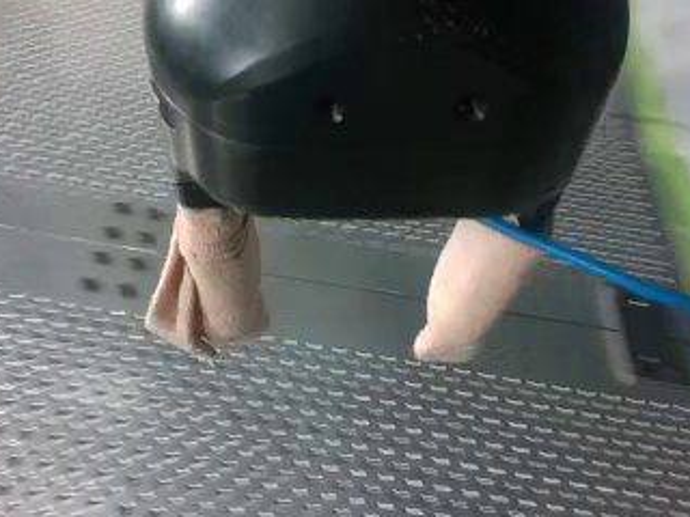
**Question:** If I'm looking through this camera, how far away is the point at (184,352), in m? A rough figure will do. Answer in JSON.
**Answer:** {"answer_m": 0.50}

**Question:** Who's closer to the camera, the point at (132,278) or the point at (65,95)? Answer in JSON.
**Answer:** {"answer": "point at (132,278)"}

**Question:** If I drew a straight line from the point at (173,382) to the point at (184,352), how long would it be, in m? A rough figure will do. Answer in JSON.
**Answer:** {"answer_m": 0.03}

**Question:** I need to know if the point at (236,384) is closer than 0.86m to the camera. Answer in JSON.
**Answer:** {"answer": true}

